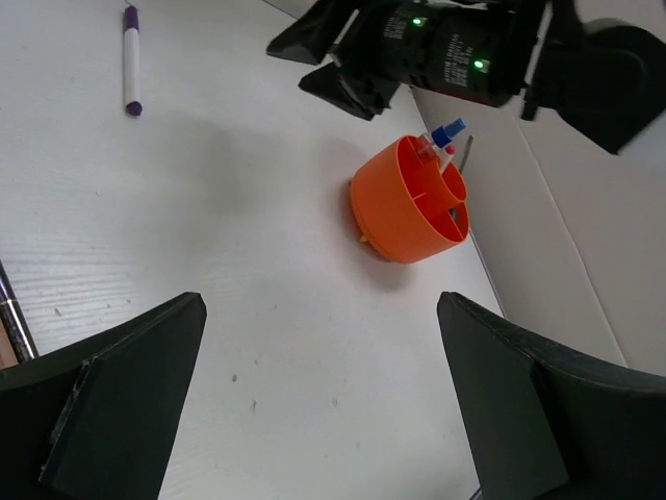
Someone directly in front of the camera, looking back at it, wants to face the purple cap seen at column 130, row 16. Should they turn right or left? right
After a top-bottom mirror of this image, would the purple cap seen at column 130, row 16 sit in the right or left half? left
